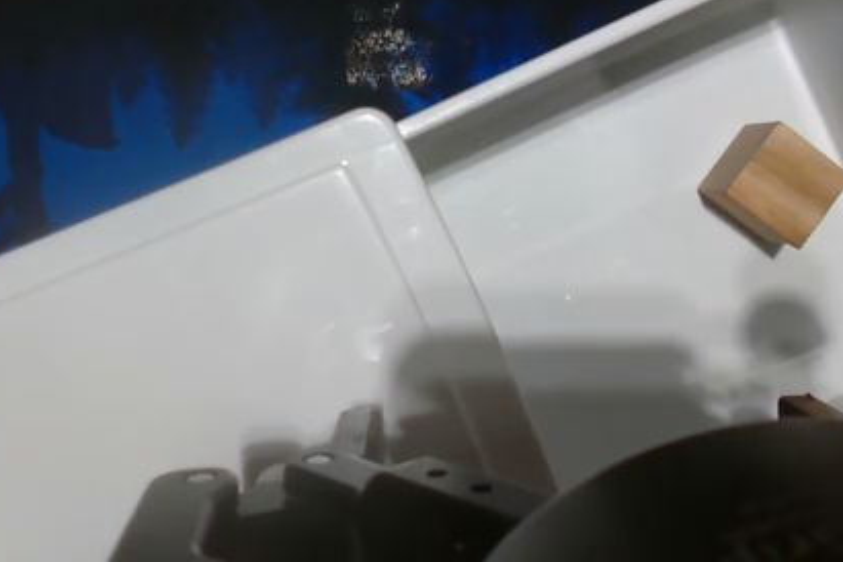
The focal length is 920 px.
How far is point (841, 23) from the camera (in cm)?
28.7
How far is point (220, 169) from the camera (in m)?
0.227
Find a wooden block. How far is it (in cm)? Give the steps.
Pixel: (776, 183)
Endpoints: (728, 147), (821, 218)
Size in pixels = sqrt((821 - 728)^2 + (218 - 147)^2) = 117 px
Actual size ≈ 3.8 cm
Depth = focal length * actual size / size in pixels = 920 * 3.8 / 117 = 29.9 cm
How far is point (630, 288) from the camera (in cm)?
32.7
